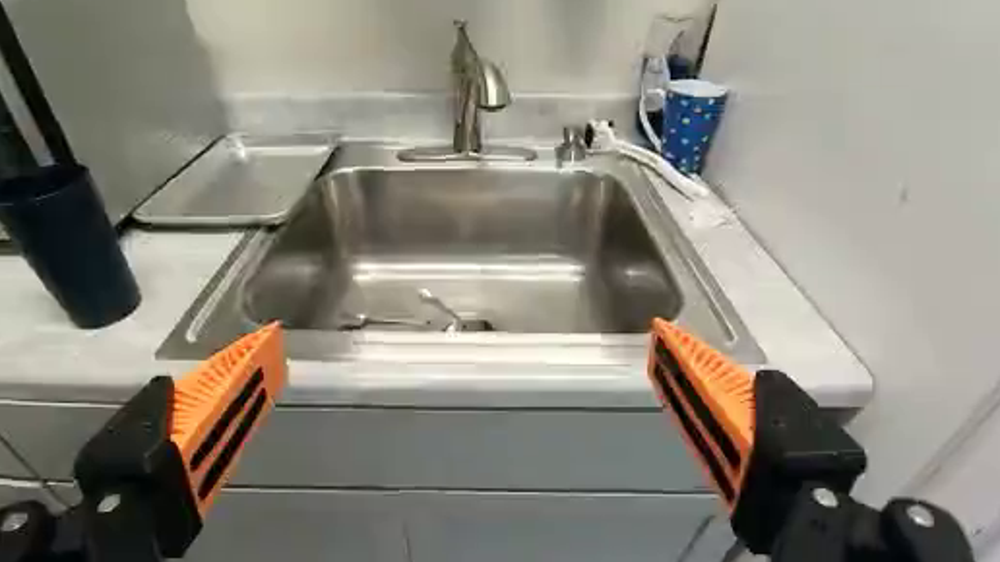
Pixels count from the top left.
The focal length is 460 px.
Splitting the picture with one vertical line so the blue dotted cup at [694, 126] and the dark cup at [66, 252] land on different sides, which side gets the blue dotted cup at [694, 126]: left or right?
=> right
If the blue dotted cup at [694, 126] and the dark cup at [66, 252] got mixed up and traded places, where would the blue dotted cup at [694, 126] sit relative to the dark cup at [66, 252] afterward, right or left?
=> left
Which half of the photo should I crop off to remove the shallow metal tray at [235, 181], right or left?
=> left
